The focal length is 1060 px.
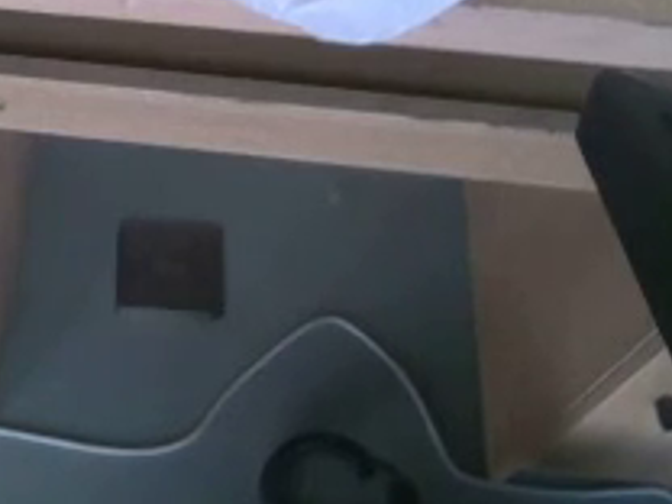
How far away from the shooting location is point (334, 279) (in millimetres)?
1180

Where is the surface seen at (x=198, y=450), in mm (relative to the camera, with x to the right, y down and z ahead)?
(-136, 196, 1063)

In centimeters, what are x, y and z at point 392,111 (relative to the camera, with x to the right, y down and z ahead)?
(2.6, -7.0, 55.4)

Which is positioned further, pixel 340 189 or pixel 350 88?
pixel 340 189

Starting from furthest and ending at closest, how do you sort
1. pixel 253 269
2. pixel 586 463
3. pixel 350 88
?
pixel 253 269 → pixel 586 463 → pixel 350 88

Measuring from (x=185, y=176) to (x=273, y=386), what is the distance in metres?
0.26

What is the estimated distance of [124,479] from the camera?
103.4 cm

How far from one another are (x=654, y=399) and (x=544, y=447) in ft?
0.44

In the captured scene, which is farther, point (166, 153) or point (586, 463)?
point (166, 153)

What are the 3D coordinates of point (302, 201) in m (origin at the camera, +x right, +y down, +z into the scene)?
(-0.041, -0.054, 1.219)

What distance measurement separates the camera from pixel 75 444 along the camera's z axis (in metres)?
1.04

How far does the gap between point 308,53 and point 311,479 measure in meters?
0.60

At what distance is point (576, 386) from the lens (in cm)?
91.7

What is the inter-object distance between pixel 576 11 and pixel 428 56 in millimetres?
97

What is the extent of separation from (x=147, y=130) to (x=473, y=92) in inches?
6.59

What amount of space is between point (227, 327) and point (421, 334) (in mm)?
199

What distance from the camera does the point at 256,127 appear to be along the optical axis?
560 mm

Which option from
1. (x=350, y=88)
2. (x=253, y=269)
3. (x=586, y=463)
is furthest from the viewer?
(x=253, y=269)

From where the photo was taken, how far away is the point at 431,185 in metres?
1.26

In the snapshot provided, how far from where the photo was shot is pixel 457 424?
1.13 metres

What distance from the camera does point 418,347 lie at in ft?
3.81

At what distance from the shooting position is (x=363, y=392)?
1.12 meters
